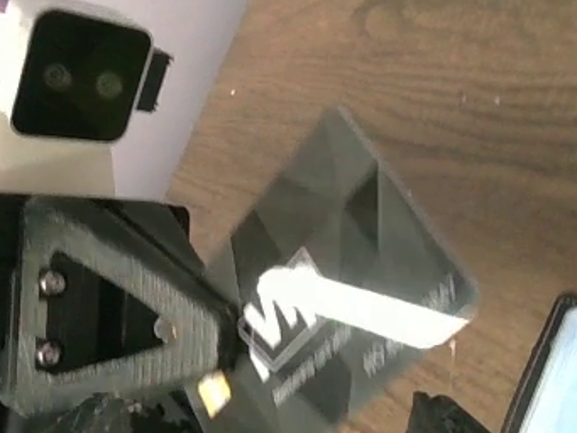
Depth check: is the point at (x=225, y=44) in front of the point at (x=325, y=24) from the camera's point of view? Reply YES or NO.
NO
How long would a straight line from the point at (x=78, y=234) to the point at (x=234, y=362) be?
5.9 centimetres
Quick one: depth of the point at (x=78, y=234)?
18.3 centimetres
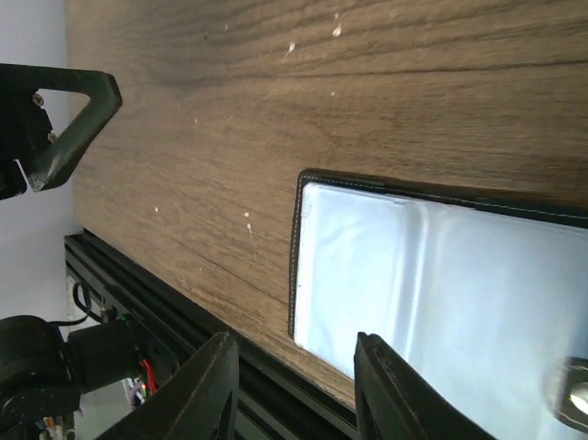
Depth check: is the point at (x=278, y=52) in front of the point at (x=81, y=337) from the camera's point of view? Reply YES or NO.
YES
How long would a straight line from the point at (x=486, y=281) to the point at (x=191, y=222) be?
23.6 centimetres
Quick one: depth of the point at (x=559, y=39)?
12.7 centimetres
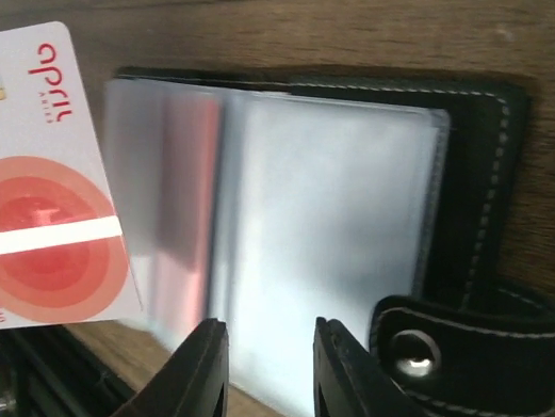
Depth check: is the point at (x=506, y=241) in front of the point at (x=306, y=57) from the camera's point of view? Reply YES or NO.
YES
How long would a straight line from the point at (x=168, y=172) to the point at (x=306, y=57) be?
5.9 centimetres
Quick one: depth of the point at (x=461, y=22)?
9.1 centimetres
